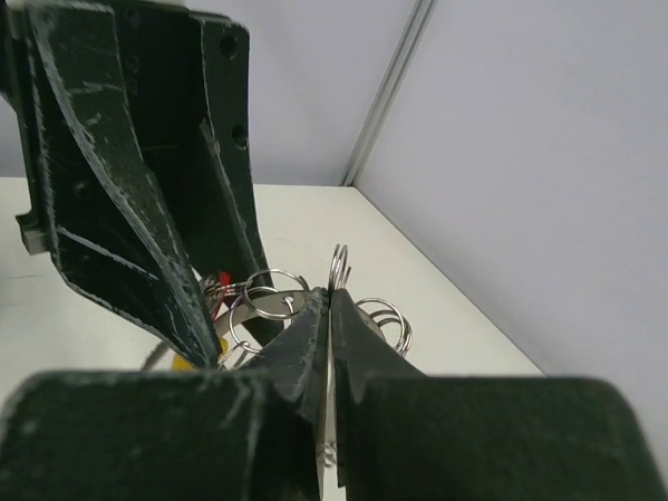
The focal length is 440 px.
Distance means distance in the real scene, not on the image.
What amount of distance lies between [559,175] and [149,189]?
2.221 ft

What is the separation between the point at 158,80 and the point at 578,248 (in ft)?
2.19

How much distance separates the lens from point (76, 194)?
15.5 centimetres

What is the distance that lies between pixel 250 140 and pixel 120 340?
49.5 centimetres

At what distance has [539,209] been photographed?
0.70m

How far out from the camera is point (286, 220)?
30.22 inches

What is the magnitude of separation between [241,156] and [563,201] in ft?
2.09

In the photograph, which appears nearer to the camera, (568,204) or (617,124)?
(617,124)

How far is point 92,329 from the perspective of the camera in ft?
1.47

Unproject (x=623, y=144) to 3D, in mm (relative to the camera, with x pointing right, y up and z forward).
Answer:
(406, 148, 600)

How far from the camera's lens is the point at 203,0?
0.64m

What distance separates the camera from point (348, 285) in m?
0.68

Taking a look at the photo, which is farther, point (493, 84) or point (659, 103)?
point (493, 84)

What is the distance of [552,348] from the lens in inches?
27.43

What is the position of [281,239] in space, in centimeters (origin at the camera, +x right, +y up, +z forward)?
(-8.6, 1.8, 71.4)

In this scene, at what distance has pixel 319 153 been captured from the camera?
951 mm

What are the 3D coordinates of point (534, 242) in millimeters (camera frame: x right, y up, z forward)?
(329, 13, 707)

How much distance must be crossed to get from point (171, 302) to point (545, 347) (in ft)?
2.30

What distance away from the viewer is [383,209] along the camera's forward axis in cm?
96.7

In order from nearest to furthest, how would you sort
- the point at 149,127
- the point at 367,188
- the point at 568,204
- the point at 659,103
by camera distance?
the point at 149,127
the point at 659,103
the point at 568,204
the point at 367,188

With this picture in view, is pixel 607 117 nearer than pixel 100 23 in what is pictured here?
No

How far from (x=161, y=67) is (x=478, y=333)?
661 mm

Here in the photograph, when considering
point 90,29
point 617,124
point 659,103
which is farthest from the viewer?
point 617,124
